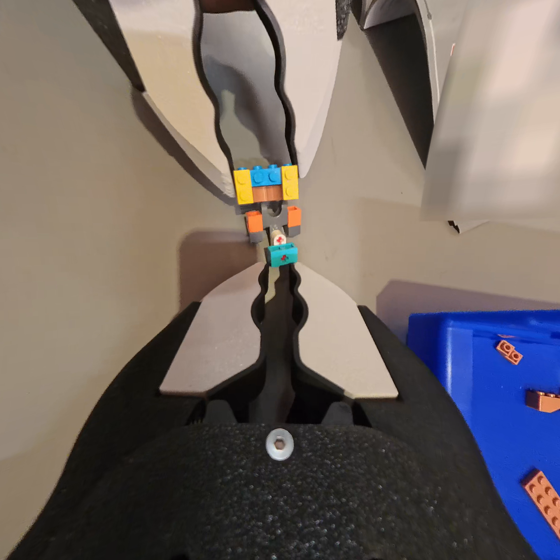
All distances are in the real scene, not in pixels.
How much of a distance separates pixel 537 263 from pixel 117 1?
0.275 metres

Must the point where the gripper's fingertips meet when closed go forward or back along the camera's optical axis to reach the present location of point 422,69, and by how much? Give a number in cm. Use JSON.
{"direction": "forward", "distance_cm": 3.6}

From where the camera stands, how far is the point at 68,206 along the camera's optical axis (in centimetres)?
13.9

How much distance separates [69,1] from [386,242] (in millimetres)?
259

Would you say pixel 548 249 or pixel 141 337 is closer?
pixel 141 337

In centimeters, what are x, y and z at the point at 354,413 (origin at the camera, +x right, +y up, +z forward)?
(2.0, -3.6, 6.3)

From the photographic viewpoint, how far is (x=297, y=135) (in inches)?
4.32

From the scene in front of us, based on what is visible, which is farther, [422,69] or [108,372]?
[422,69]

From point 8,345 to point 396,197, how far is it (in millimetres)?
251

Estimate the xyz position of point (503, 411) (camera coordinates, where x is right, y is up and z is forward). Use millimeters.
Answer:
(149, -88, 156)

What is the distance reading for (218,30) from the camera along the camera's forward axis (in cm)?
16.2

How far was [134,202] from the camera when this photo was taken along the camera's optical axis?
144 mm

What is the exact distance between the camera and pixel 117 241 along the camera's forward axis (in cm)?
14.0

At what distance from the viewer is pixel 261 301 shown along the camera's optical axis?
101 mm

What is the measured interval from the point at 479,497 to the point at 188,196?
0.170 meters

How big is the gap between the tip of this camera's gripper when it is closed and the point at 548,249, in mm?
207

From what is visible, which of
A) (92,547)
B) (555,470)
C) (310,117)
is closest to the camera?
(92,547)

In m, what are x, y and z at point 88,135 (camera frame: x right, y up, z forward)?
(-0.117, 0.088, 0.144)

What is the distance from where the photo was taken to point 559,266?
0.178 m

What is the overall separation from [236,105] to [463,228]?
0.595ft

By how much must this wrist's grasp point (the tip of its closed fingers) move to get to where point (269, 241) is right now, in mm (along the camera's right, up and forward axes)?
(-7, 17, 7)

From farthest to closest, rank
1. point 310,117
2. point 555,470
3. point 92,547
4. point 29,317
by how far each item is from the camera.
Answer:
point 555,470 > point 29,317 > point 310,117 > point 92,547

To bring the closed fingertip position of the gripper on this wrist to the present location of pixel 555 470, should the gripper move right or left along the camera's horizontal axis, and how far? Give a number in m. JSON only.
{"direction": "right", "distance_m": 0.184}

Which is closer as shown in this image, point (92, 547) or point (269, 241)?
point (92, 547)

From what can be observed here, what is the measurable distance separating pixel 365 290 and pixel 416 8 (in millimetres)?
171

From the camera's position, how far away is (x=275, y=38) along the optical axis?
90mm

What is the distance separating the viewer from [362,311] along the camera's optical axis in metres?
0.093
